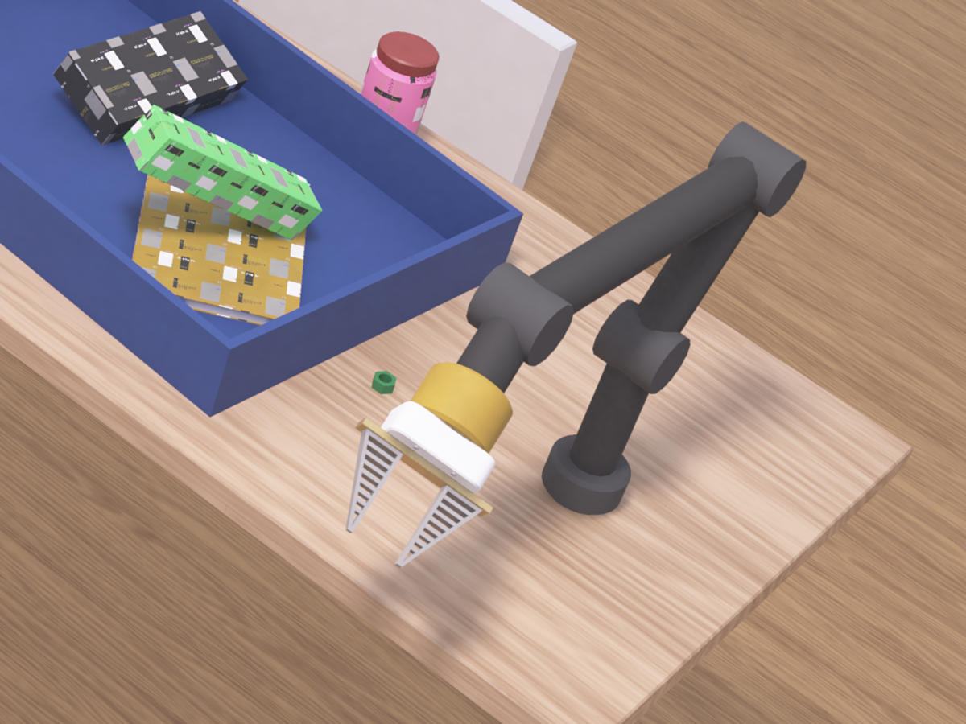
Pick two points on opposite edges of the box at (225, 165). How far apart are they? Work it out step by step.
Real size ≈ 5.8 cm
Opposite edges: (208, 202), (236, 145)
Size in pixels = √((236 − 208)² + (202 − 145)²) = 64 px
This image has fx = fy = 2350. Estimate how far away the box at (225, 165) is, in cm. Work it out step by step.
Distance from the camera = focal length × real size ÷ size in pixels = 2350 × 5.8 ÷ 64 = 213.0 cm
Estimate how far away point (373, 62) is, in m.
2.289
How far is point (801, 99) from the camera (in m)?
4.472
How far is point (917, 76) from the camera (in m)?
4.694
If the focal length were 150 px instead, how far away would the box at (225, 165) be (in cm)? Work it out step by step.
Distance from the camera = focal length × real size ÷ size in pixels = 150 × 5.8 ÷ 64 = 13.6 cm
